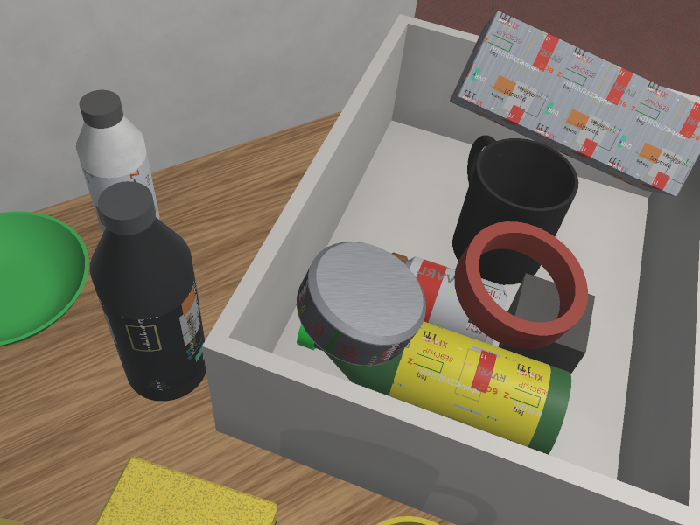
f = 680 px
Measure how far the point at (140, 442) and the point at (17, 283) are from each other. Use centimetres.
Around 18.2 centimetres
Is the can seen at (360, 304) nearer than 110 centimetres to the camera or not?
Yes
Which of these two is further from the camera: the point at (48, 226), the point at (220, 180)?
The point at (220, 180)
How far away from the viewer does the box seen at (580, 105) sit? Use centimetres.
Around 51.2 centimetres
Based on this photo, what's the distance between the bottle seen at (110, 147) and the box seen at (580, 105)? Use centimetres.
Around 36.1 centimetres
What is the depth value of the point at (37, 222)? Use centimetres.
Around 57.4 centimetres
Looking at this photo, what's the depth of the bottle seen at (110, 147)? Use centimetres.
Around 52.5 centimetres
